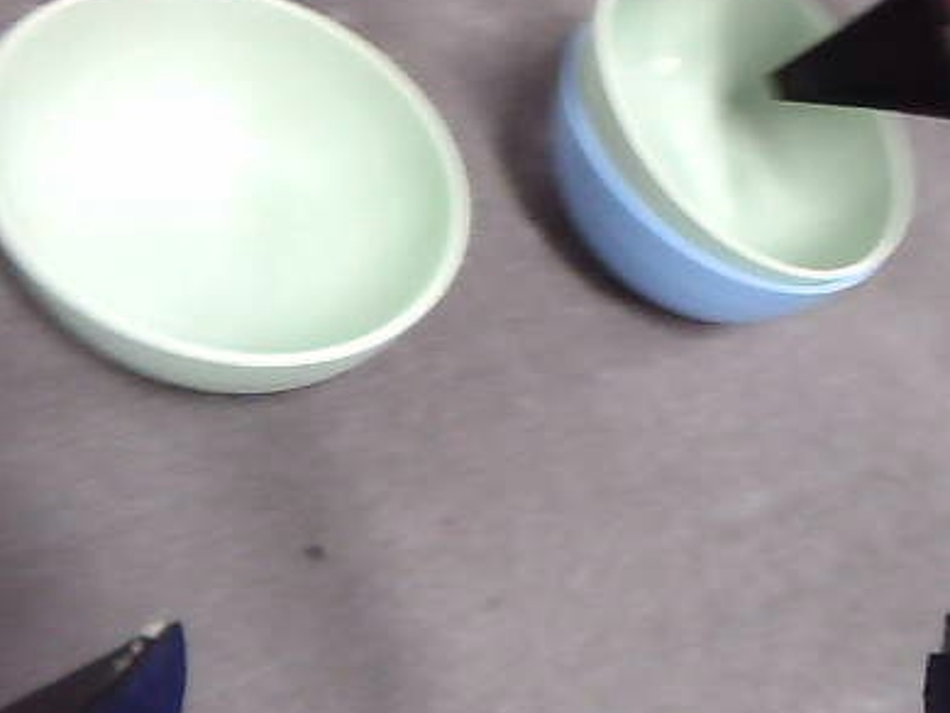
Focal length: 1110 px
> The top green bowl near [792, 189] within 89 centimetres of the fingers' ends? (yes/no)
yes
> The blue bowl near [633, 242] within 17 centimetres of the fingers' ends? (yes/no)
no
